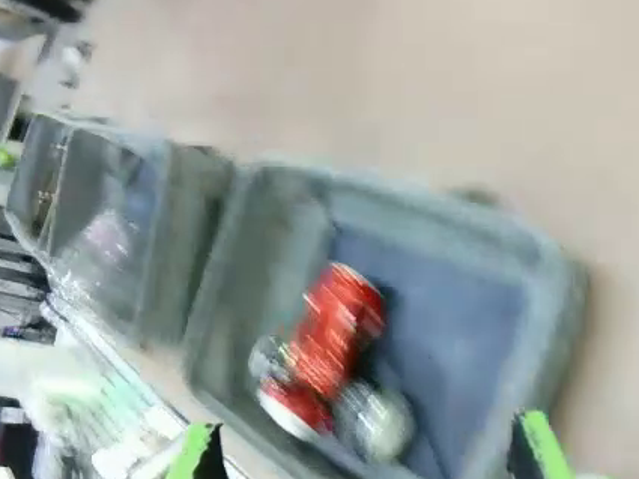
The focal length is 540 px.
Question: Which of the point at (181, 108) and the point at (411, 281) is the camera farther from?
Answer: The point at (181, 108).

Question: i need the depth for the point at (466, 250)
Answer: Roughly 398 mm.

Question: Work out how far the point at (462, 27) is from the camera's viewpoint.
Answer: Roughly 464 mm.

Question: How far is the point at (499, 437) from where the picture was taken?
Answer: Roughly 280 mm.

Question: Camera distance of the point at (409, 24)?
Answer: Roughly 506 mm.

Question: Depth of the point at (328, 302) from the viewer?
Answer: Roughly 425 mm.

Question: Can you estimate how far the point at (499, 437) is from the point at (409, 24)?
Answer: Roughly 397 mm.

